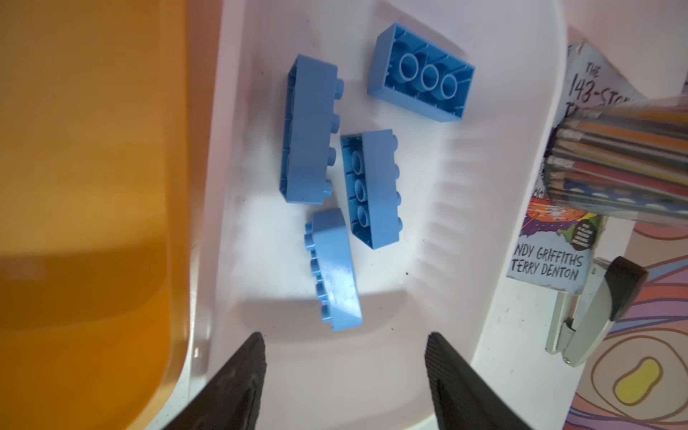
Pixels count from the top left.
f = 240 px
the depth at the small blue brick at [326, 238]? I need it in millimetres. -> 136
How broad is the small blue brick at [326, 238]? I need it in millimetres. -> 24
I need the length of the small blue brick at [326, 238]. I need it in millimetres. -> 70
